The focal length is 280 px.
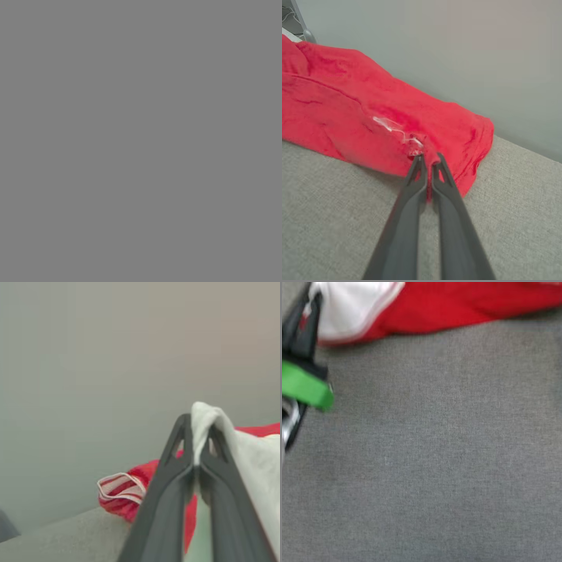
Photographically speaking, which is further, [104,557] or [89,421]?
[89,421]

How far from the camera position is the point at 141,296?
1.370 ft

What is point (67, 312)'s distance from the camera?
1.374 feet

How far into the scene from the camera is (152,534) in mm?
65

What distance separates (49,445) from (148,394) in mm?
199

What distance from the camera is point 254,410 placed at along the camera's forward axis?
54.5cm

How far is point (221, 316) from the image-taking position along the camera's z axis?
1.460 feet

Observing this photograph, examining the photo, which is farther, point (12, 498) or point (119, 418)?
point (12, 498)

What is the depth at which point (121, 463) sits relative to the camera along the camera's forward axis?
56.4 centimetres

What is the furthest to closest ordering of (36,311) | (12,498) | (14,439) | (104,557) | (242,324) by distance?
(12,498) > (14,439) > (242,324) > (36,311) > (104,557)

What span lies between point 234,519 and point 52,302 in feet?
1.394

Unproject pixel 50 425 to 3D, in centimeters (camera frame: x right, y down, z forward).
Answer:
(-15.2, 0.5, 50.6)

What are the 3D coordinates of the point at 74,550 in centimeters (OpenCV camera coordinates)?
(-6.0, 12.2, 28.1)

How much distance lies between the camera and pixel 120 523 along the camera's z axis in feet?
0.965

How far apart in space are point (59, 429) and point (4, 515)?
22.8cm

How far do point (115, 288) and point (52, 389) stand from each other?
19.1 centimetres

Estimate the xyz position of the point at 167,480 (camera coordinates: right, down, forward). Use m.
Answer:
(0.008, 0.016, 0.077)

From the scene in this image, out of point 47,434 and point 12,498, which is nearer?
point 47,434

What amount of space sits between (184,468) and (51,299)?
0.405 meters

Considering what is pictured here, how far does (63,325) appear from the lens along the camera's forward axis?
0.428m

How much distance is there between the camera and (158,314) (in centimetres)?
43.3

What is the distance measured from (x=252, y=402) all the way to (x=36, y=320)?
1.348 feet

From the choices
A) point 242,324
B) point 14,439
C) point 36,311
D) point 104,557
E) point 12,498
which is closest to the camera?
point 104,557
